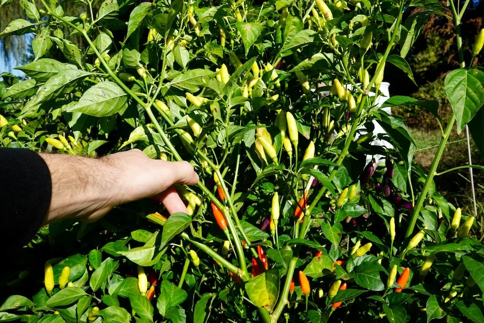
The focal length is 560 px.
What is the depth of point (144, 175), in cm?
61.3
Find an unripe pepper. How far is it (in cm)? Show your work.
Location: (292, 129)
Endpoints: (288, 111), (296, 148)
Size in the image = √((296 − 288)² + (148 − 111)²) = 38 px
Actual size ≈ 4.4 cm
Depth = focal length × actual size / size in the image = 560 × 4.4 / 38 = 64.8 cm
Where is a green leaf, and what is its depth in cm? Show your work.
Location: (58, 85)
Endpoints: (27, 104), (88, 71)
Size in the image = √((88 − 27)² + (104 − 71)²) = 69 px
Actual size ≈ 7.7 cm
Depth = focal length × actual size / size in the image = 560 × 7.7 / 69 = 62.5 cm
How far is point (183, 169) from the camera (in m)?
0.622
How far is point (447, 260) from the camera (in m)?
0.647
